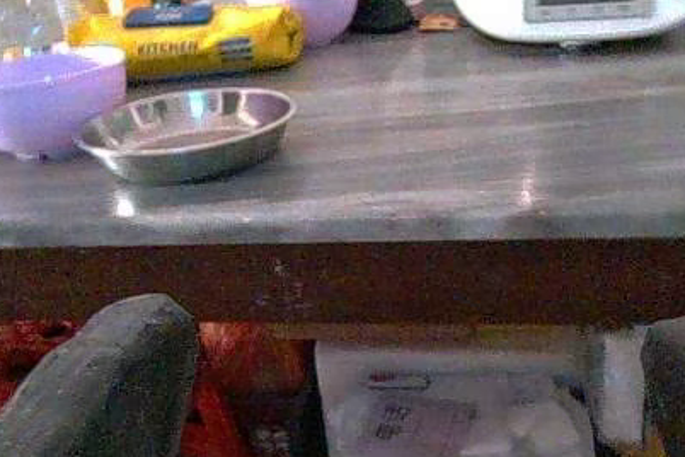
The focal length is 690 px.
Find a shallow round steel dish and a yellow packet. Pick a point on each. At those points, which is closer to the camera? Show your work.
Shallow round steel dish: at (184, 132), depth ≈ 54.7 cm
Yellow packet: at (191, 41), depth ≈ 70.3 cm
Depths: 54.7 < 70.3
Closer: shallow round steel dish
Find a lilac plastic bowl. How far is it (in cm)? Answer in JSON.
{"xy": [29, 96], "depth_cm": 49.2}
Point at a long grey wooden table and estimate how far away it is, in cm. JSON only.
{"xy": [513, 145], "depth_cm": 47.4}
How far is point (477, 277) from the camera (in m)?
0.410
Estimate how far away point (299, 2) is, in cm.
78.8
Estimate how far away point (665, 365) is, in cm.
9.6
